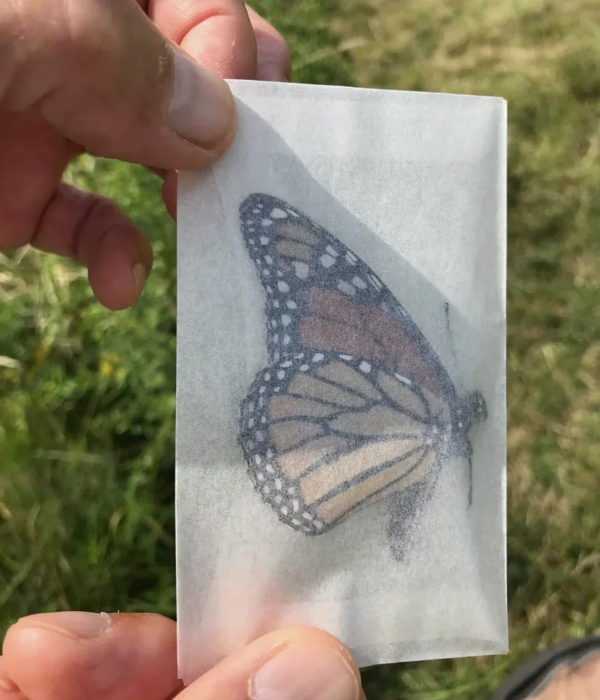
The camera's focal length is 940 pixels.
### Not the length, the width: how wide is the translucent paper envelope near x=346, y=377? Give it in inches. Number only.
2.2

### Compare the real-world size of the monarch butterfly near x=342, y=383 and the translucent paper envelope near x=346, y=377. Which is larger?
translucent paper envelope

